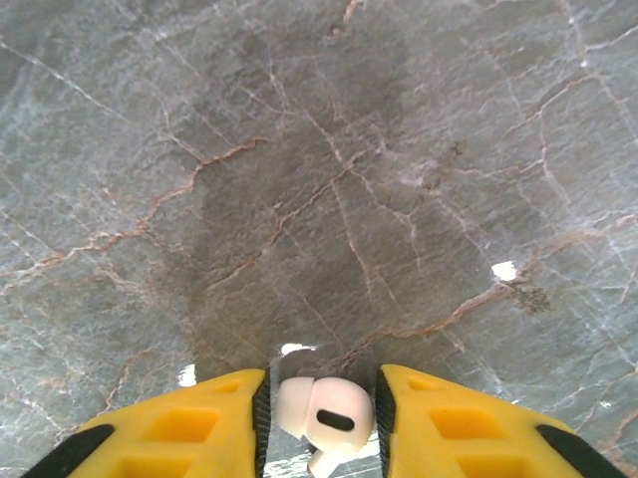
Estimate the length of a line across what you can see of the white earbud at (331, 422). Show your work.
Actual size ≈ 2.0 cm
Edges: (302, 377), (353, 455)
Apparent size = √((353 - 302)² + (455 - 377)²) = 93 px
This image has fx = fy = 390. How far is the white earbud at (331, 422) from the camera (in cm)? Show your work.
Distance = focal length × actual size / apparent size = 390 × 2.0 / 93 = 8.4 cm
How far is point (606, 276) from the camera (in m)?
0.08
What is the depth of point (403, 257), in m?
0.08
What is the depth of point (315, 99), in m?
0.07
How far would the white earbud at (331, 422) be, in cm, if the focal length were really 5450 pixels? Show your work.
Distance = focal length × actual size / apparent size = 5450 × 2.0 / 93 = 117.2 cm
